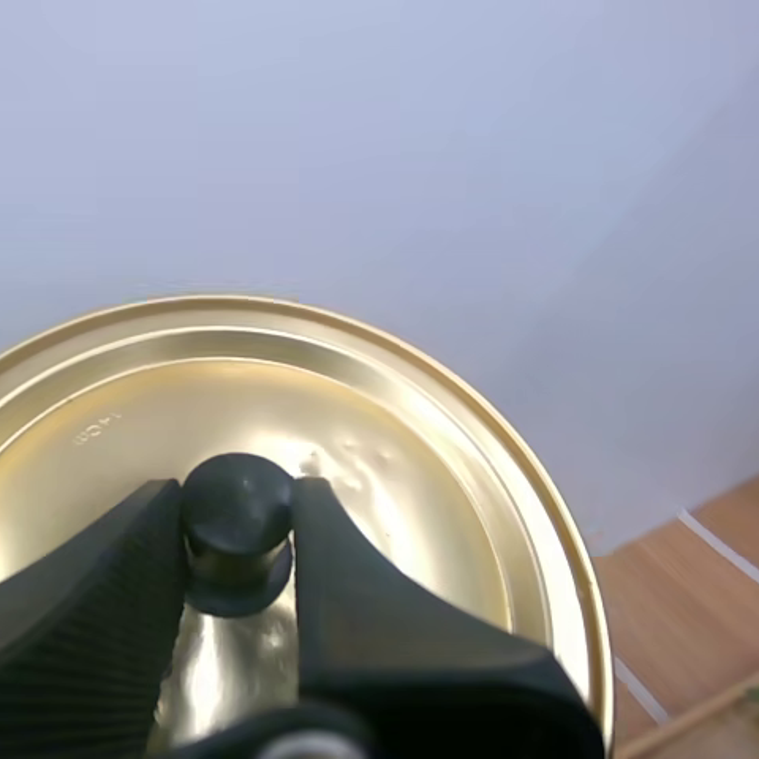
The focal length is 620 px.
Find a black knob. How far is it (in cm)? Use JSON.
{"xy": [237, 497], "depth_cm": 12.0}
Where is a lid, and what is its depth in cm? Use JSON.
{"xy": [132, 394], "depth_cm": 18.9}
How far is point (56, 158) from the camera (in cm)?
25.2
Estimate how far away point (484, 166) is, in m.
0.328
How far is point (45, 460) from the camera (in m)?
0.177
